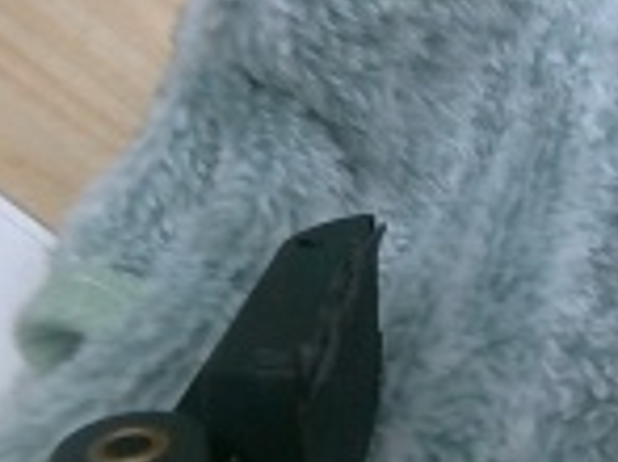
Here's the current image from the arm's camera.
Measured from the camera, the crumpled grey-green cloth seen at (599, 333) is 11.4 centimetres away.
For the point at (149, 191) versus the point at (115, 144), closer to the camera is the point at (149, 191).
The point at (557, 153) appears at a camera distance of 13.8 centimetres.
Between the point at (304, 115) and the point at (401, 350), the one that lies farther from the camera is the point at (304, 115).
Measured from the camera, the farther of the point at (590, 77) and the point at (481, 266) is the point at (590, 77).
